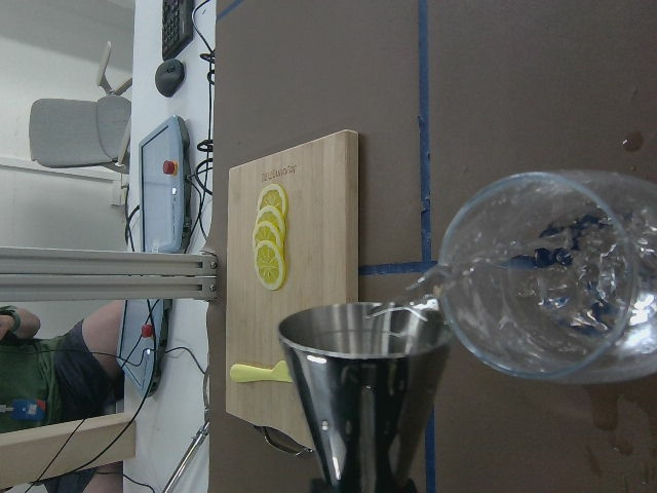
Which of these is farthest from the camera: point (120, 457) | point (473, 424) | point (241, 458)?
point (120, 457)

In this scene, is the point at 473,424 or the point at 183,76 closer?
the point at 473,424

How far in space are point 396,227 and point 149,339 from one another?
32.16 inches

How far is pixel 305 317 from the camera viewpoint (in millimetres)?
183

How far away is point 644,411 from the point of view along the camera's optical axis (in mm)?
289

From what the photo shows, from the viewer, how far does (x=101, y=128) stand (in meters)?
2.005

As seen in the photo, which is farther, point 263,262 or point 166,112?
point 166,112

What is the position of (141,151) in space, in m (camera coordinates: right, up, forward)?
(-0.464, 0.242, 1.181)

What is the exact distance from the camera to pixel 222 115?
71.3 centimetres

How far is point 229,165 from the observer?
69.0 centimetres

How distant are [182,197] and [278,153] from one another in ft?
1.626

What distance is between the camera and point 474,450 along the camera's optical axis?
37.5 cm

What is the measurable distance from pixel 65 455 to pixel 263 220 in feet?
3.001

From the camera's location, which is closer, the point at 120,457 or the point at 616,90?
the point at 616,90

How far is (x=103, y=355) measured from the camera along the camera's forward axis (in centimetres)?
139.4

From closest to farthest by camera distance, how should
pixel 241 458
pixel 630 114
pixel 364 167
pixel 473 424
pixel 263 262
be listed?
pixel 630 114, pixel 473 424, pixel 364 167, pixel 263 262, pixel 241 458

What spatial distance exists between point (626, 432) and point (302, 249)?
0.334m

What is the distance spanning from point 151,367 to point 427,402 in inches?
41.25

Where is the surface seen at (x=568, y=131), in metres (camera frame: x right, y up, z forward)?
(0.166, 0.081, 0.330)

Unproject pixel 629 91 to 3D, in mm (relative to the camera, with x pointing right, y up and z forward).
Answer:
(191, 100, 302)

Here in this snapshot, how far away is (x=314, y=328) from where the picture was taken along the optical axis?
0.183 metres

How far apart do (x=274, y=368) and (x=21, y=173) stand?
7.365ft

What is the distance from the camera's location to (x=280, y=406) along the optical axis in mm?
541
